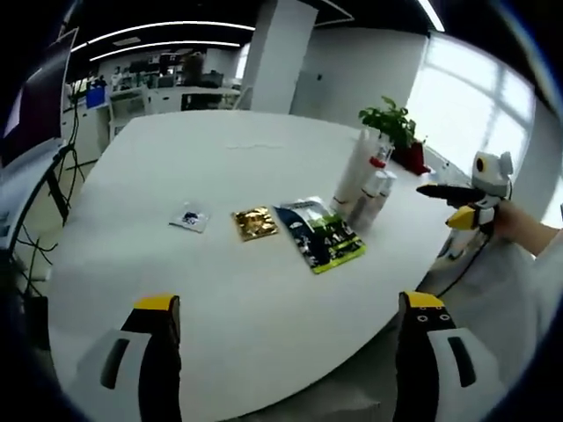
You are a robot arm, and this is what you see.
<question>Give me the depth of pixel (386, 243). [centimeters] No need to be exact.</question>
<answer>From the viewpoint of this photo, pixel (386, 243) is 35 centimeters away.</answer>
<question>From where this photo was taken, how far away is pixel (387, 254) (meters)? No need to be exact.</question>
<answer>The depth of pixel (387, 254) is 0.32 meters.</answer>
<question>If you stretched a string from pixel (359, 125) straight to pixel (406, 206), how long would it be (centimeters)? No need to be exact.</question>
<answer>The distance of pixel (359, 125) from pixel (406, 206) is about 253 centimeters.</answer>
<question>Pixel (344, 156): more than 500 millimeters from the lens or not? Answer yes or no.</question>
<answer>Yes</answer>
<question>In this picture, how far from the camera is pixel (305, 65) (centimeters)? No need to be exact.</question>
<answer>Along the camera's viewing axis, pixel (305, 65) is 295 centimeters out.</answer>
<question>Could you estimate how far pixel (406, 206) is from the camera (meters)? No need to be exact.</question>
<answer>The camera is separated from pixel (406, 206) by 0.52 meters.</answer>
